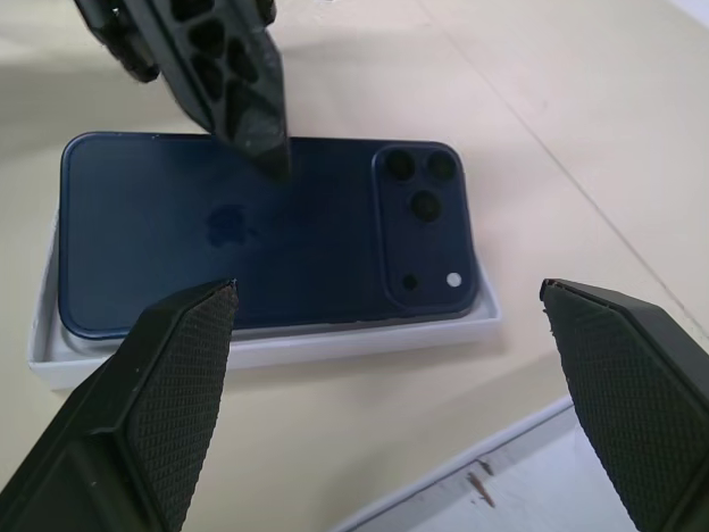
[request] Measure the straight-line distance from the point at 146,464 to the shallow white box seen at 278,349. Tell me briefly.
[reply] Roughly 4.6 inches in a straight line.
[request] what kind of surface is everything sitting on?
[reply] It's a smooth, pale cream surface with a thin seam line running across it.
[request] How far apart are the point at 469,49 and the point at 494,459 in real space, point to point? Tell me briefly.
[reply] Straight line: 13.2 inches.
[request] Depth of the point at 369,368 from the viewer? Answer in a sentence.
[reply] The point at 369,368 sits about 7.3 inches away.
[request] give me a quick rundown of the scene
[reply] A dark blue phone lies back-up in a shallow white box on a pale cream surface, with its camera bump toward the right. Black textured gripper jaws come in from the lower left and right, and another black mechanical part hangs over the phone from the top. Part of another white, box-like item with brownish marks shows at the bottom right.
[request] Taking depth into account, what's the distance between the point at 607,382 and the point at 369,368? Answer in a sentence.
[reply] It's about 4.6 inches.
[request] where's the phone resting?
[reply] In a shallow white box
